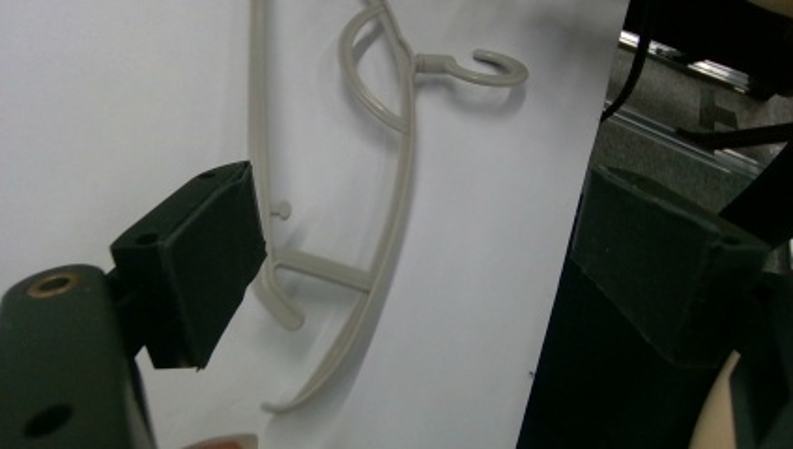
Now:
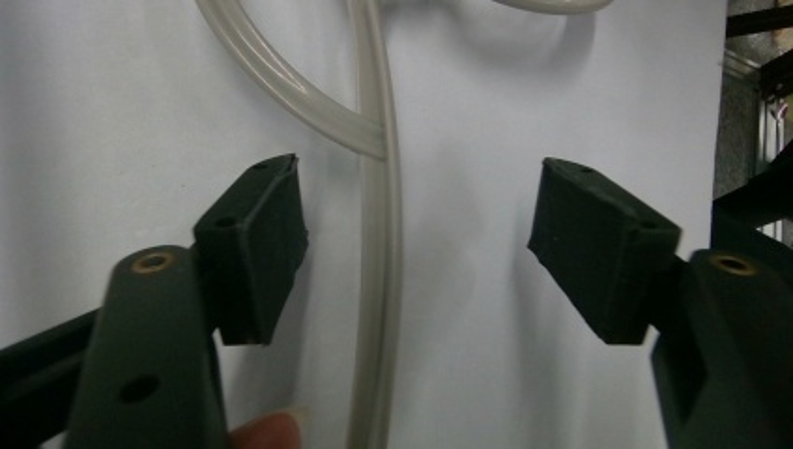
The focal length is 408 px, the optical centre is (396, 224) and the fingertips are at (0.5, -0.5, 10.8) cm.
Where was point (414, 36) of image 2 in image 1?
[430, 97]
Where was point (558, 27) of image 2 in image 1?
[506, 92]
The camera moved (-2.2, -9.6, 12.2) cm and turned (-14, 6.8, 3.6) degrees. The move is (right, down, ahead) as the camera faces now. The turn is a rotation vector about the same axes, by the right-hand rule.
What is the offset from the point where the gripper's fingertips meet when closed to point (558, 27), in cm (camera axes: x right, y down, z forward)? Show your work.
Same point in image 1: (506, 92)
Lens distortion: small
Corrected for the turn = (506, 92) rotated by (14, -6.8, -3.6) degrees = (453, -31)
Disparity in x = 453 − 558 = -105 px
Pixels from centre = 453 − 396 = 57 px
Depth = (focal length × move right − pixels from centre × move ahead) ÷ disparity = (408 × (-2.2) − 57 × 12.2) ÷ (-105) = (-897.6 − 695.4) ÷ (-105) = -1593 ÷ (-105) = 15.2 cm
Right of the camera = (x − centre x) × depth ÷ focal length = (558 − 396) × 15.2 ÷ 408 = 6.0 cm
Down from the camera = (y − centre y) × depth ÷ focal length = (27 − 224) × 15.2 ÷ 408 = -7.3 cm
Offset = (right, down, depth) − fingertips = (6.0, -7.3, 15.2) − (0.5, -0.5, 10.8) = (5.5, -6.8, 4.4) cm
Between the fingers? no
